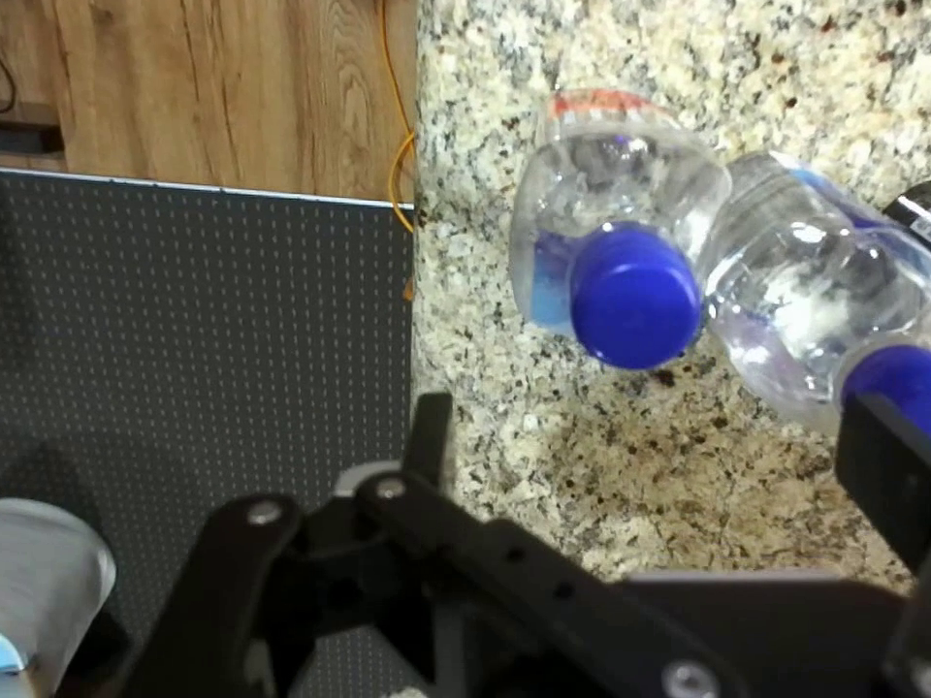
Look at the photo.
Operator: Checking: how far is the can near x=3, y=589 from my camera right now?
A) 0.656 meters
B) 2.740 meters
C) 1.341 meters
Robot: C
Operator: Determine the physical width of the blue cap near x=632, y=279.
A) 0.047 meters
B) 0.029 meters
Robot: B
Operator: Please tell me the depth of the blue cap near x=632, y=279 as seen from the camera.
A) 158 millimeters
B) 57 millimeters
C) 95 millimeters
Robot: A
